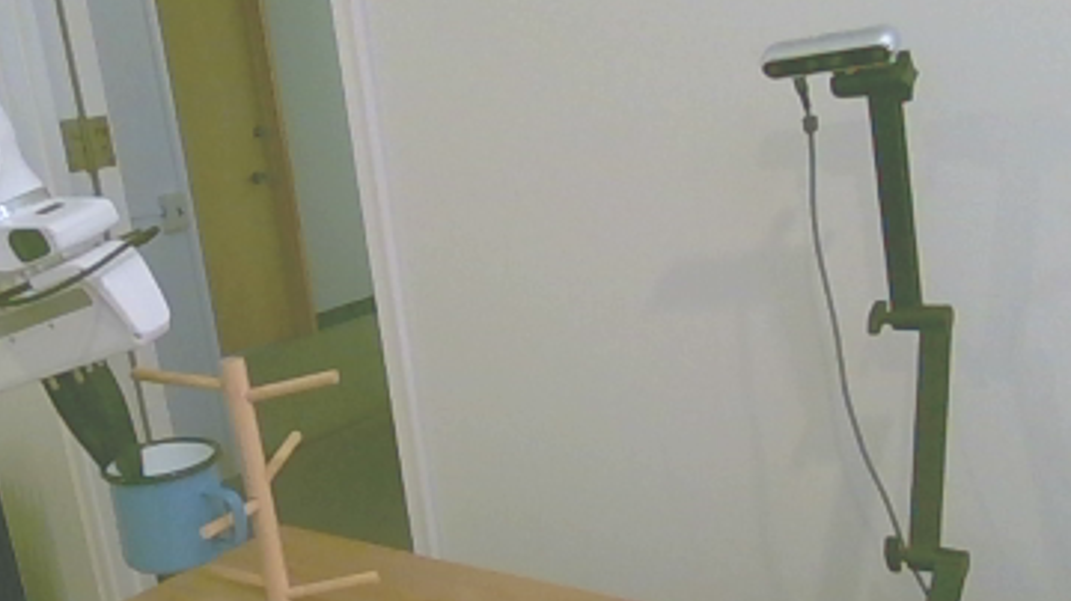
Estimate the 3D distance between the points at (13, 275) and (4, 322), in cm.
5.3
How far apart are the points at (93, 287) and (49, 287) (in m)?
0.044
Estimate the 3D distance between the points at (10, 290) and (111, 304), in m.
0.086
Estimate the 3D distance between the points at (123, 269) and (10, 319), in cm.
11.3
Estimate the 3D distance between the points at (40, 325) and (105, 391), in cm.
6.7
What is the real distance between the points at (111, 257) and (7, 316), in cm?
11.2
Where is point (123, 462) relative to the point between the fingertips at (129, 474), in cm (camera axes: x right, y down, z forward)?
0.0, -1.0, -1.6
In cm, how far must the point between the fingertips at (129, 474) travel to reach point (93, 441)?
3.8
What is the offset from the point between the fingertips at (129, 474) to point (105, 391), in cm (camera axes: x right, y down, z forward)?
-0.9, -6.4, -3.0
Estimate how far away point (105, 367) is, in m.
0.872
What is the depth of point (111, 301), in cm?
80.1
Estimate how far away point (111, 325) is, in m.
0.816
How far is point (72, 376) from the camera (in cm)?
86.5
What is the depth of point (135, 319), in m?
0.806
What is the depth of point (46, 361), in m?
0.859
